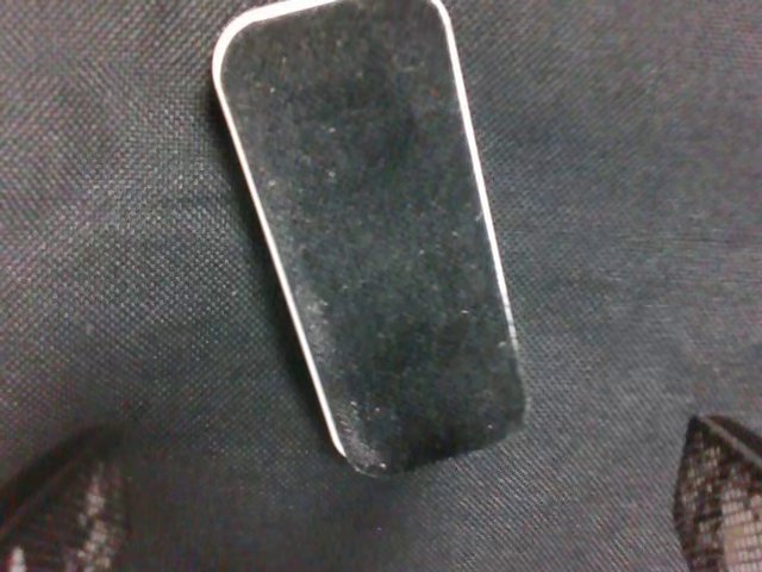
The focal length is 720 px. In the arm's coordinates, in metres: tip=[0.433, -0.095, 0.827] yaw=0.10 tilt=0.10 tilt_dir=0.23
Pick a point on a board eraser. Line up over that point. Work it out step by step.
Board eraser: pixel (342, 92)
Going straight down, the gripper lands at: (367, 312)
Gap right in the image ≈ -0.006 m
Gap up in the image ≈ 0.054 m
Image right, in the arm's axes = (cos(yaw), sin(yaw)) = (cos(0.10), sin(0.10)) = (0.995, 0.100)
Image up, in the arm's axes = (-sin(yaw), cos(yaw)) = (-0.100, 0.995)
Move = gap right × image right + gap up × image up = -0.006 × (0.995, 0.100) + 0.054 × (-0.100, 0.995) = (-0.011, 0.053) m
Goal = tip + move = (0.433, -0.095) + (-0.011, 0.053) = (0.422, -0.042) m
Distance to move = √((-0.011)² + 0.053²) = 0.054 m
Lined up before moving (within 0.02 m)? 0.054 ≥ 0.02, so no
